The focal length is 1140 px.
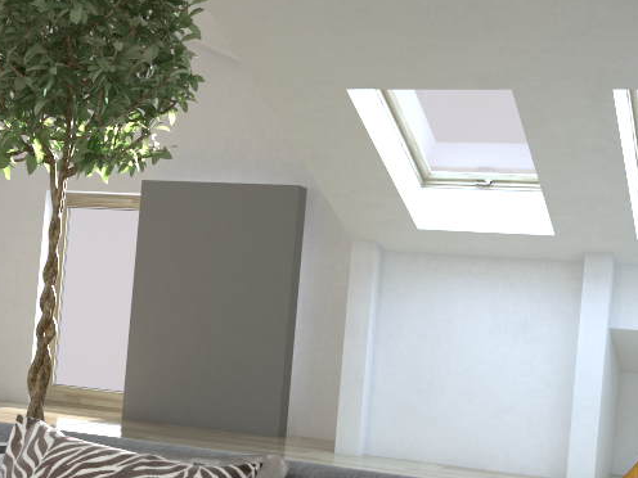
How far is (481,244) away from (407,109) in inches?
53.5

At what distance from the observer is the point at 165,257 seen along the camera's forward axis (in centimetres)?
1061

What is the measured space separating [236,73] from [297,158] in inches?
41.6

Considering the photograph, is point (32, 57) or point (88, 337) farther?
point (88, 337)

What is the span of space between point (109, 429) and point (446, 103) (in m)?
3.95

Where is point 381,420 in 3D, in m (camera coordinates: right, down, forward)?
(0.50, 1.47, 9.10)

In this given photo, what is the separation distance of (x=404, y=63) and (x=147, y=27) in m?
3.83

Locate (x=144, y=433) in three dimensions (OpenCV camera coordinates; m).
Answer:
(-1.44, 1.61, 9.34)

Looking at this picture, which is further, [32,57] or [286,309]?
[286,309]

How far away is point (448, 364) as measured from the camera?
8.95 m

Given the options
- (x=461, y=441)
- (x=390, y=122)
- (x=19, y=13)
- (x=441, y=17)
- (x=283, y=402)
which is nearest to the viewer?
(x=19, y=13)

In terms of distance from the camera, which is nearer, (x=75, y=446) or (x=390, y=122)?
(x=75, y=446)

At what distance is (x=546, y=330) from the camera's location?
8.70 m

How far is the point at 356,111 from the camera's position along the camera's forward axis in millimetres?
7424

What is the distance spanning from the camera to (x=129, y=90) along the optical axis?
2.91m

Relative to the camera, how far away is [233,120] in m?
10.9

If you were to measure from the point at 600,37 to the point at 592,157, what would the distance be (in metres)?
1.24

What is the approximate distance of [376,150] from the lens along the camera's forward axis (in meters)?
7.83

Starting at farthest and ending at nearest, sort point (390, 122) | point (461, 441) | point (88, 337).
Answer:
point (88, 337) > point (461, 441) > point (390, 122)

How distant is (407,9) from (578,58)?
0.99 meters

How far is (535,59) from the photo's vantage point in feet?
21.4

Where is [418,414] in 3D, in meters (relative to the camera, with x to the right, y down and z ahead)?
(0.79, 1.40, 9.00)

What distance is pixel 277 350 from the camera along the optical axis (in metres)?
10.1
